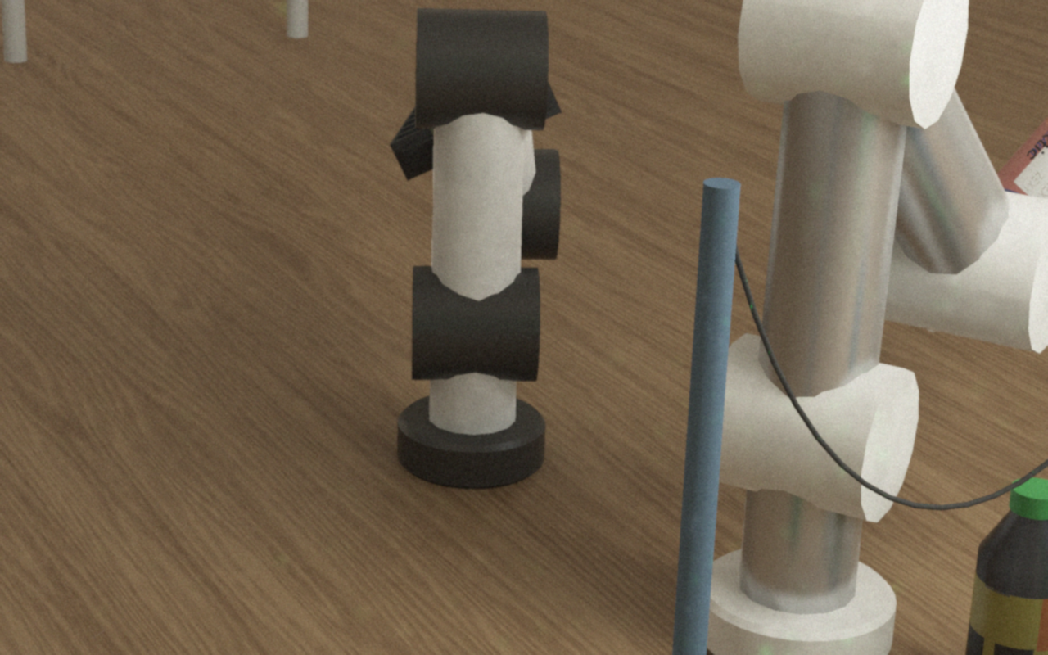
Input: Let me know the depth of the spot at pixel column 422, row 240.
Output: It's 2.07m away.
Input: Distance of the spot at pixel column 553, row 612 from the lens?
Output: Maybe 1.38m.
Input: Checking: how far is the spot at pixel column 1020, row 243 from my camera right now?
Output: 1.30m.
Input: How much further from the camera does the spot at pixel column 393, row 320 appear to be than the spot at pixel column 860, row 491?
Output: Depth difference is 0.61m.
